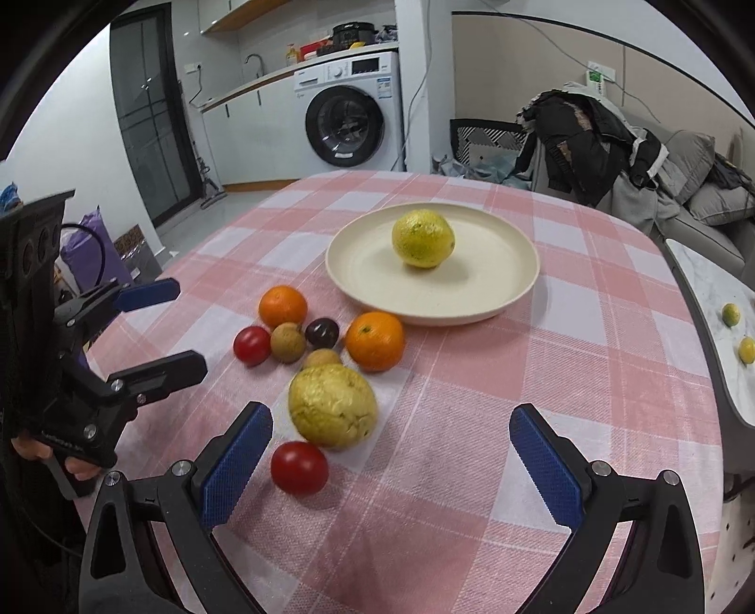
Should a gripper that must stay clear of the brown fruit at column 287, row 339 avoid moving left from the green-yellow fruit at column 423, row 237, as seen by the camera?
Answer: Yes.
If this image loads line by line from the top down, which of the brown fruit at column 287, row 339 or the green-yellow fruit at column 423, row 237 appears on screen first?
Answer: The green-yellow fruit.
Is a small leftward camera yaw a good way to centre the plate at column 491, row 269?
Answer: No.
